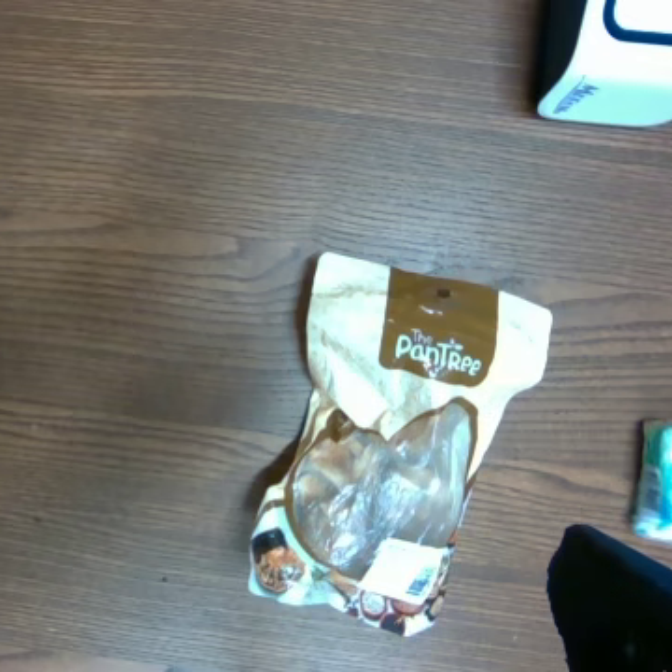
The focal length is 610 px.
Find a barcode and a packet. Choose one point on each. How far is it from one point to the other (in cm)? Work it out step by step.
Barcode: at (420, 585), depth ≈ 37.3 cm
Packet: at (424, 344), depth ≈ 35.3 cm
Gap across the image ≈ 14.9 cm
Depth gap = 37.3 - 35.3 = 2.0 cm
Straight-line distance = √(gap across the image² + depth gap²) = √(14.9² + 2.0²) = 15.0 cm
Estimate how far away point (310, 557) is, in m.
0.362
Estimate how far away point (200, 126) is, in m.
0.391
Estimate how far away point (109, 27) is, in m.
0.388
